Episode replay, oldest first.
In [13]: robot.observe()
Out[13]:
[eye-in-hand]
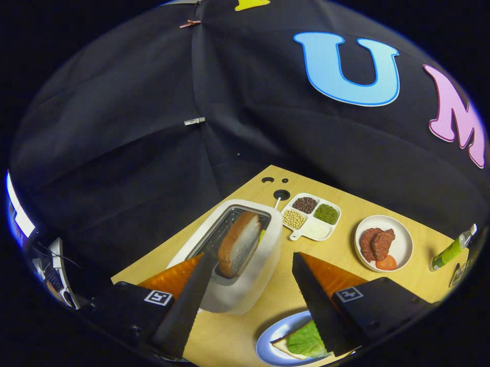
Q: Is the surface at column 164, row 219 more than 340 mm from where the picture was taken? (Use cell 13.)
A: yes
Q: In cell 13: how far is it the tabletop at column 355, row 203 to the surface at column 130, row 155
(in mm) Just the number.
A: 855
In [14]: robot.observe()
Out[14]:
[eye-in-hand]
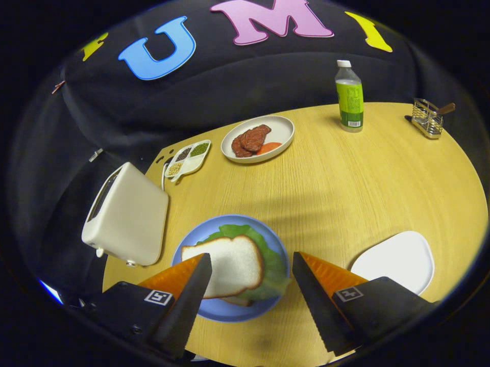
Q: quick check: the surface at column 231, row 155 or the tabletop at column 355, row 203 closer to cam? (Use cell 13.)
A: tabletop at column 355, row 203
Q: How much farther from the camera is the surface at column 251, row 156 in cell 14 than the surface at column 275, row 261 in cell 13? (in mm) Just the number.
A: 112
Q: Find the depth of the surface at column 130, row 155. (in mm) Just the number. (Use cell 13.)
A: 559
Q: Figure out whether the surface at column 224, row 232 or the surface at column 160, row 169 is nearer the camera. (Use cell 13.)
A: surface at column 224, row 232
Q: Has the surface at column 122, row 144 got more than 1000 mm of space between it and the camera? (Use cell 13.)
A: no
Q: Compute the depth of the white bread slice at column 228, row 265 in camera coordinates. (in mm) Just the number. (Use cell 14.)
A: 202
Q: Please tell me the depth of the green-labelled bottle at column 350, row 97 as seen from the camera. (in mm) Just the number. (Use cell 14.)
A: 256
